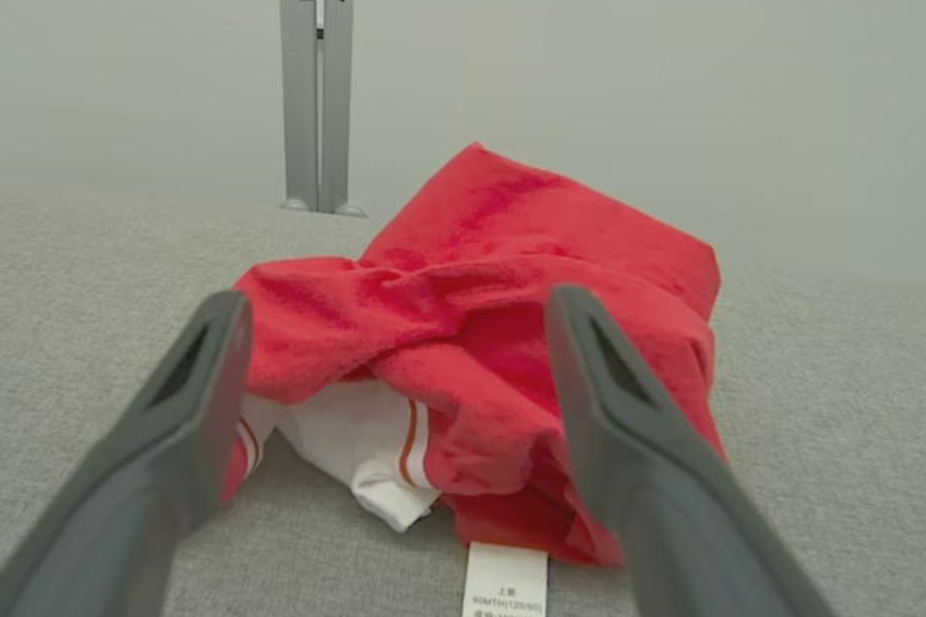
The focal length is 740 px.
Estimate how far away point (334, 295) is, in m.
0.247
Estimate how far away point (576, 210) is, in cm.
28.6
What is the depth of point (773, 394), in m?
0.347
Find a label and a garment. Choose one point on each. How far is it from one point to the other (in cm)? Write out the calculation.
Label: pixel (504, 595), depth ≈ 23.9 cm
Garment: pixel (461, 315), depth ≈ 25.1 cm
Offset across the image ≈ 9.1 cm
Depth offset = 25.1 - 23.9 = 1.2 cm
Total distance = sqrt(offset across the image^2 + depth offset^2) = sqrt(9.1^2 + 1.2^2) = 9.2 cm
